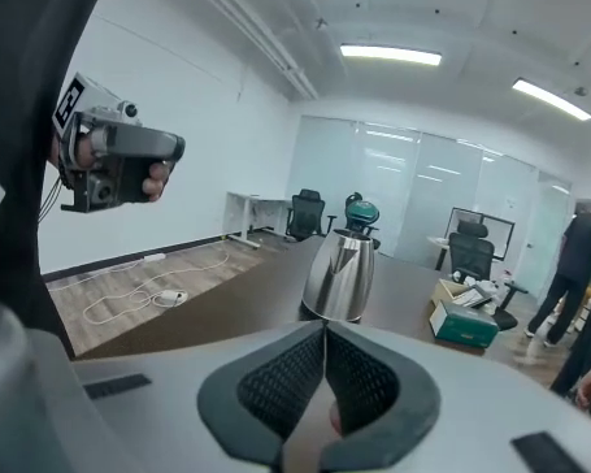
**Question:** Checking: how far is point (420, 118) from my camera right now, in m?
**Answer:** 2.529 metres

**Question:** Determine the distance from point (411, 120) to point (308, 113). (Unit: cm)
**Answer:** 189.1 centimetres

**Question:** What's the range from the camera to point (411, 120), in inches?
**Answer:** 102.5 inches

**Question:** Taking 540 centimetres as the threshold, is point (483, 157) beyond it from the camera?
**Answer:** no

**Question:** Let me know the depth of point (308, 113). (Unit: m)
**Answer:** 3.371 metres

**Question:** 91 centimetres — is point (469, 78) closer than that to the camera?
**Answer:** no

